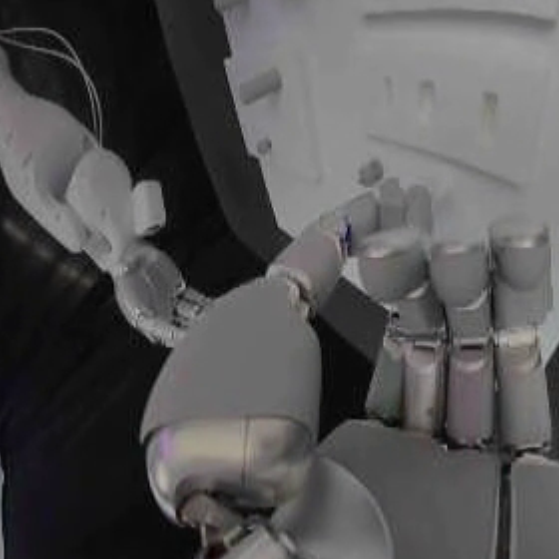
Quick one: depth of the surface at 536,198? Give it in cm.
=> 9.3cm
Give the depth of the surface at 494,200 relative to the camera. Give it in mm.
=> 116mm
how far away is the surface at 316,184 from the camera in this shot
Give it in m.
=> 0.269m
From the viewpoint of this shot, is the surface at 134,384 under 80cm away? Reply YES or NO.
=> NO
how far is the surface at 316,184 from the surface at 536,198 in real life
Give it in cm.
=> 20.4cm
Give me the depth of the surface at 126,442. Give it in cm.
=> 88.5cm
